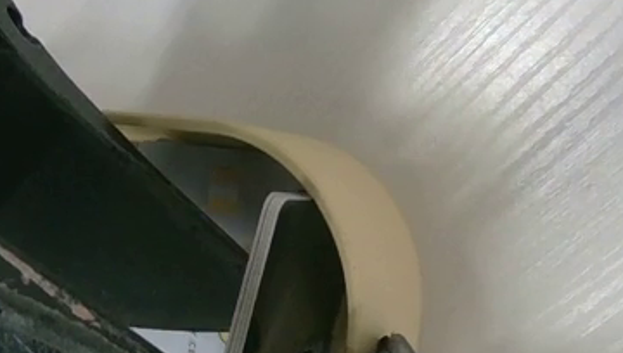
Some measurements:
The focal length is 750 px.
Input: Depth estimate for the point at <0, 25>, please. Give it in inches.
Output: 6.0 in.
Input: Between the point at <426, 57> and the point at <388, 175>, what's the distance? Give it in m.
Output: 0.029 m.
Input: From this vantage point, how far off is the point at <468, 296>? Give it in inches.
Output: 6.7 in.
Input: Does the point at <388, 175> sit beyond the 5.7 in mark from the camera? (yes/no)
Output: Yes.
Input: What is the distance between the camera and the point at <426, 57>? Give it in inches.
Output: 7.0 in.
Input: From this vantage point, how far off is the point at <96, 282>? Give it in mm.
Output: 168 mm.
